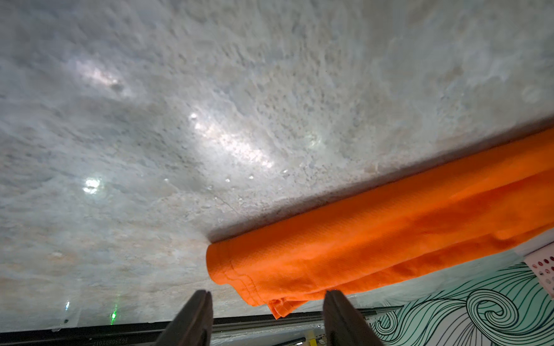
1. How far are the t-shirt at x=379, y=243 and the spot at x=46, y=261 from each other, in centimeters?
20.5cm.
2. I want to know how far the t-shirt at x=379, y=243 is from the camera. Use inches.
6.3in.
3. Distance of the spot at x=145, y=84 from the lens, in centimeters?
6.0cm.
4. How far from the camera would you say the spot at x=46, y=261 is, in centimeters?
10.4cm.
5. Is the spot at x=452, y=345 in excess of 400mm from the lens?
Yes.
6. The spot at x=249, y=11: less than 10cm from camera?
Yes.
